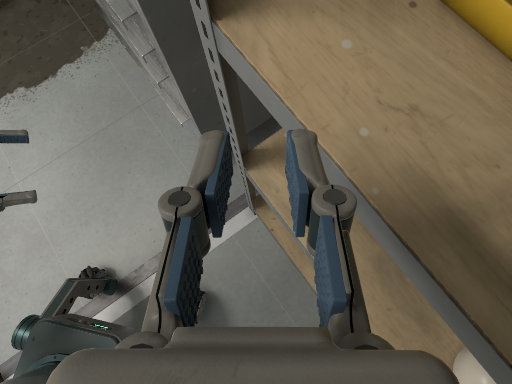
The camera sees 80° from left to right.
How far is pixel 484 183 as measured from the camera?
0.240 meters

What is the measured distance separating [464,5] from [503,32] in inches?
1.60

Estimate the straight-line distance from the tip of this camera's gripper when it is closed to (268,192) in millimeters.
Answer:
549

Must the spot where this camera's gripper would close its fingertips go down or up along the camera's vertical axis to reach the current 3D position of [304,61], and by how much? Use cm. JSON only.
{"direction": "up", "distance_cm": 10.8}

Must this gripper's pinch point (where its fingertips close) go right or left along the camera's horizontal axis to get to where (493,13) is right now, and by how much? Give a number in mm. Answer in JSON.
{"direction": "right", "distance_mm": 195}

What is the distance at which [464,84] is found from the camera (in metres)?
0.264

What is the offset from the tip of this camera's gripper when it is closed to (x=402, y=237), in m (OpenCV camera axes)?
(0.110, 0.044, 0.096)

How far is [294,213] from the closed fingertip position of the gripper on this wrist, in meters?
0.030

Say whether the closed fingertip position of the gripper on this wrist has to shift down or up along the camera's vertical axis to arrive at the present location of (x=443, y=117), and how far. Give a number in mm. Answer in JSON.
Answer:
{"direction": "up", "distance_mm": 53}

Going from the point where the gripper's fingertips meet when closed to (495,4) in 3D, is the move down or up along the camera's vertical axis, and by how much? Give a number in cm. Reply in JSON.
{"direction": "up", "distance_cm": 14.3}

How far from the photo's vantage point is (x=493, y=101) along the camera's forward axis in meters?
0.258

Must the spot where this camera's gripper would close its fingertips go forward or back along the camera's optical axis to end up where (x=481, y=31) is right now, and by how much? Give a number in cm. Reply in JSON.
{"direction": "forward", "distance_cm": 13.4}

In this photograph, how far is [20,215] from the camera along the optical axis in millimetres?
1243

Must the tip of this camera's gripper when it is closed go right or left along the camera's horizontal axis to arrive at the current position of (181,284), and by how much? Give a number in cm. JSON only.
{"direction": "left", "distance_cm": 2.1}

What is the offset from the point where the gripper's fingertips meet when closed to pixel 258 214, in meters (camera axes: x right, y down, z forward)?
(0.008, 0.090, 0.968)

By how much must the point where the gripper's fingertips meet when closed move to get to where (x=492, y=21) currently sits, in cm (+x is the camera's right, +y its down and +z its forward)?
(19.8, -13.4, 12.2)

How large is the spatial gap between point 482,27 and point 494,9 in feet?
0.056

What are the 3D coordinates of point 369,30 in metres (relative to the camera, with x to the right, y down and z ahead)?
(0.104, -0.149, 0.282)

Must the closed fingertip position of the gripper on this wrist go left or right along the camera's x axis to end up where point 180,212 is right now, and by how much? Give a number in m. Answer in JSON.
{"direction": "left", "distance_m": 0.025}

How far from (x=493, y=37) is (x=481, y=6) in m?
0.028
